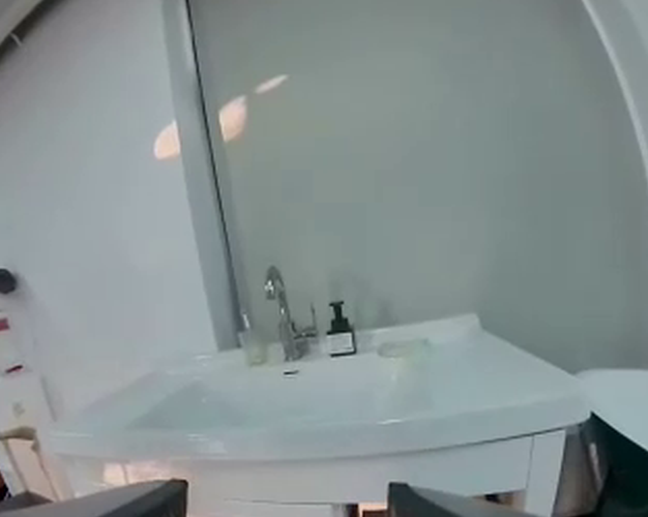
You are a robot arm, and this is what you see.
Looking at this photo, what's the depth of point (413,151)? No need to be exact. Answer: Depth: 101cm.
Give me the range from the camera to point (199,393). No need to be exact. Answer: The depth is 77cm.
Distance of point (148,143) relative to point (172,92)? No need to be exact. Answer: ~20cm
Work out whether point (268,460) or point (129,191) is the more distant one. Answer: Point (129,191) is deeper.
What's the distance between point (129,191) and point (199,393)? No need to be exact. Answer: About 75cm.
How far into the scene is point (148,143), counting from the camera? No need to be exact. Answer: Around 99cm.
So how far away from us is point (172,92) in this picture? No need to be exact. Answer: It's about 99cm away.
